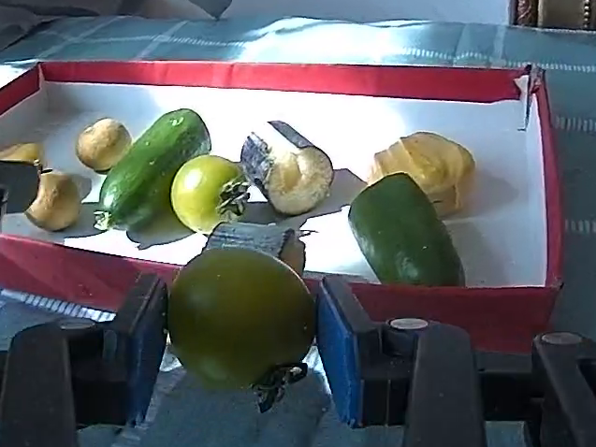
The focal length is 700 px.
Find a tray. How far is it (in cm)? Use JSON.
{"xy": [348, 110], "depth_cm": 39.0}
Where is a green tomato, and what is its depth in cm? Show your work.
Pixel: (208, 191)
Edge pixels: (173, 210), (242, 173)
Apparent size = √((242 - 173)² + (210 - 173)²) = 78 px
Actual size ≈ 3.4 cm
Depth = focal length × actual size / apparent size = 700 × 3.4 / 78 = 30.5 cm
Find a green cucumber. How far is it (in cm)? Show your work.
Pixel: (399, 233)
Edge pixels: (369, 263), (441, 220)
Apparent size = √((441 - 369)² + (263 - 220)²) = 84 px
Actual size ≈ 3.1 cm
Depth = focal length × actual size / apparent size = 700 × 3.1 / 84 = 25.8 cm
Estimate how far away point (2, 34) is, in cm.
57.7
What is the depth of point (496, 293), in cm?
20.6
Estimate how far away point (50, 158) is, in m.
0.390
